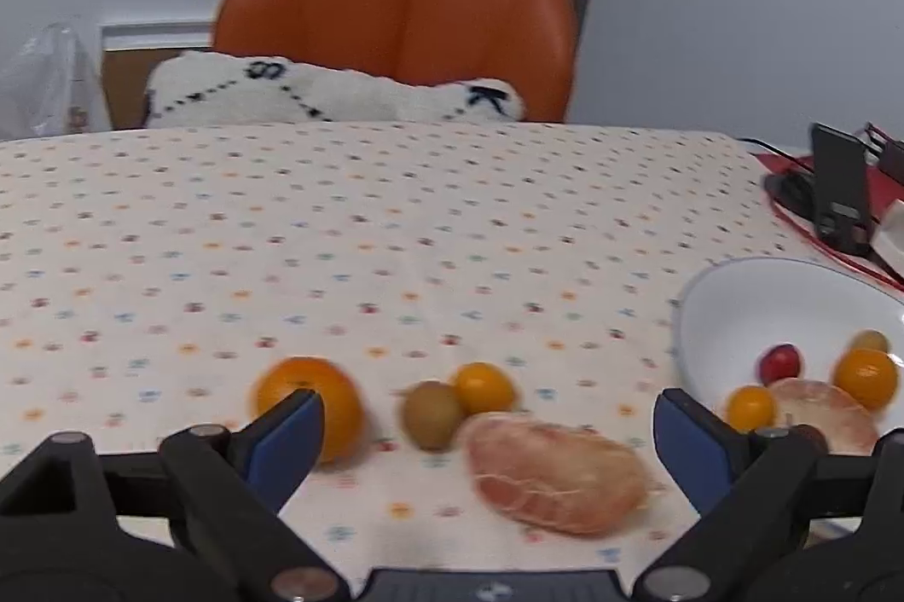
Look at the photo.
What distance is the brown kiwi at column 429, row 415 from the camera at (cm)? 24.2 centimetres.
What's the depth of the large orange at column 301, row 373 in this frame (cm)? 22.5 centimetres.
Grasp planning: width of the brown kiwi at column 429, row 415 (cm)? 2.4 centimetres.
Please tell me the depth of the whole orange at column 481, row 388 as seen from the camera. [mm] 260 millimetres.
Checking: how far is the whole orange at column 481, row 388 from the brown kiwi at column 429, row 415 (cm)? 2.8 centimetres.
